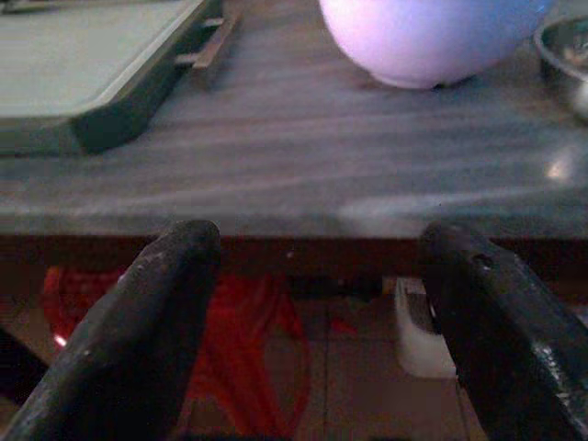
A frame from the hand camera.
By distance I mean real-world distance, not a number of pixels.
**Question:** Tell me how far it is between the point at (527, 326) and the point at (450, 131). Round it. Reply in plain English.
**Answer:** Straight-line distance, the point at (527, 326) to the point at (450, 131): 18 cm.

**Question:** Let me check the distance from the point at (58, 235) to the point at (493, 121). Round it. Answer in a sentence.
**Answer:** The distance separating the point at (58, 235) and the point at (493, 121) is roughly 25 cm.

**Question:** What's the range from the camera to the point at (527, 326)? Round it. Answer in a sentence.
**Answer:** In this image, the depth of the point at (527, 326) is roughly 6 cm.

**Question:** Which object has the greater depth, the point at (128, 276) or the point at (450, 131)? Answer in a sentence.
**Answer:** In terms of distance to the camera, between the point at (128, 276) and the point at (450, 131) the larger belongs to the point at (450, 131).

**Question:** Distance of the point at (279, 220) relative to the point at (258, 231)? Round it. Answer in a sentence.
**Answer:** The vector from the point at (258, 231) to the point at (279, 220) has a length of 1 cm.

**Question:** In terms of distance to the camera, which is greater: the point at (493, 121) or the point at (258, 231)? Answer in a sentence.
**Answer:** Comparing the point at (493, 121) with the point at (258, 231), the object at greater depth is the point at (493, 121).

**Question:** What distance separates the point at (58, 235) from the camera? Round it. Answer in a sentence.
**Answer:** The point at (58, 235) lies at roughly 19 cm from the camera.

